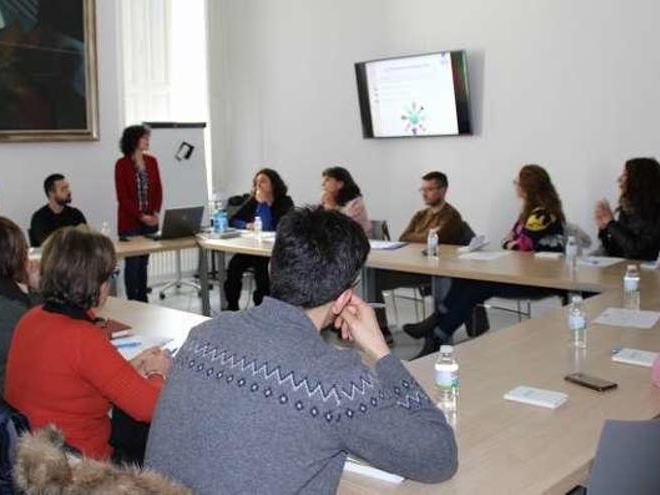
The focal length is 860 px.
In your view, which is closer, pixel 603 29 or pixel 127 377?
pixel 127 377

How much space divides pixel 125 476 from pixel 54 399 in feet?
3.55

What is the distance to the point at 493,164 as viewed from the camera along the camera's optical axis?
23.7 ft

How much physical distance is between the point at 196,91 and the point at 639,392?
7084mm

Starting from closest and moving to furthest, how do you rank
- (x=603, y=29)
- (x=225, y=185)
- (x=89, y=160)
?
(x=603, y=29) < (x=89, y=160) < (x=225, y=185)

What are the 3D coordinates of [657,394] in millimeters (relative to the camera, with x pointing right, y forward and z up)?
(961, 2553, -432)

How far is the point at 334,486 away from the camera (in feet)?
5.33

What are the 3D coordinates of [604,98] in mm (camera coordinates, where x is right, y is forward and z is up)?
(2069, 6544, 1124)

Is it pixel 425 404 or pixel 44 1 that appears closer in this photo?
pixel 425 404

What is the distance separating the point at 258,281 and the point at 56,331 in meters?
4.67

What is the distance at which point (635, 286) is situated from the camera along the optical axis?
3.96 meters

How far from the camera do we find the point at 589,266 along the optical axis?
501 cm

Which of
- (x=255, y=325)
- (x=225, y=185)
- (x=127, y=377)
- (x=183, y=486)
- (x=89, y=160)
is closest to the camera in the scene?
(x=183, y=486)

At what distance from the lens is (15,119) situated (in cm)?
713

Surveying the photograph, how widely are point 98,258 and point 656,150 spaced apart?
494 centimetres

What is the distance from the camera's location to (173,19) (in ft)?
28.4

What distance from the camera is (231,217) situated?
7.91 metres

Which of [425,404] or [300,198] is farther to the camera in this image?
[300,198]

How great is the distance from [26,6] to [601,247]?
4.96 meters

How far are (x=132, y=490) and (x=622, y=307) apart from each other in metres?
3.00

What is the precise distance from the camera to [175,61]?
28.7ft

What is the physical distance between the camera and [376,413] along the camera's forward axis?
159cm

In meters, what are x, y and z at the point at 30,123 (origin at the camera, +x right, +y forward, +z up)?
(-2.54, 7.23, 1.05)
